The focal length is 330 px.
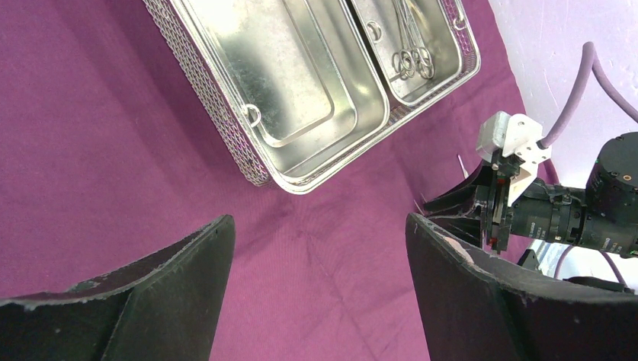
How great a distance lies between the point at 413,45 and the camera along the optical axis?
1.451 ft

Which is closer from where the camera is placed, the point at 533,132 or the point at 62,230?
the point at 62,230

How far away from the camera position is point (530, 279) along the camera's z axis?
2.98 inches

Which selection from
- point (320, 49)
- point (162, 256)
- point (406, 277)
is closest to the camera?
point (162, 256)

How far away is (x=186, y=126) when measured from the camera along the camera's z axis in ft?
0.910

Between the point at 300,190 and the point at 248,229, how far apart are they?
0.076 metres

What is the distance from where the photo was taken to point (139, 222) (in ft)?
0.826

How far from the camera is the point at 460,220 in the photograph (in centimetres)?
36.6

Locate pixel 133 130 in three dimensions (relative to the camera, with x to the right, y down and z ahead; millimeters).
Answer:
(-144, -39, 255)

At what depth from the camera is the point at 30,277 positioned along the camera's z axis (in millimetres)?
215

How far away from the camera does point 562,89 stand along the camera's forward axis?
60.7 cm

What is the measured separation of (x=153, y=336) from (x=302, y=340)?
270mm

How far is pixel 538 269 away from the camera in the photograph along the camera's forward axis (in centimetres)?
57.5

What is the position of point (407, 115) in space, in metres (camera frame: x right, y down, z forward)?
(0.090, -0.067, 0.336)

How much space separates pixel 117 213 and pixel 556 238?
383mm

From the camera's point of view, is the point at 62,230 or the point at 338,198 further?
the point at 338,198

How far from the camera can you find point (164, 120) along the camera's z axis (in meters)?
0.268

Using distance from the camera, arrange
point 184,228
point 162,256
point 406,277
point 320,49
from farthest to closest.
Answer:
point 406,277
point 320,49
point 184,228
point 162,256

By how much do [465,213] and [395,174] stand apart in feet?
0.315

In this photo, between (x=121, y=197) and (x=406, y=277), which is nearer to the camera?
(x=121, y=197)

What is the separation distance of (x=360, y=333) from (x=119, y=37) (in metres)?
0.360

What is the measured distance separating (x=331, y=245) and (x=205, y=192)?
0.465 ft

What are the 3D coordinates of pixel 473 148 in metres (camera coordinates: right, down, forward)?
(0.244, -0.051, 0.515)
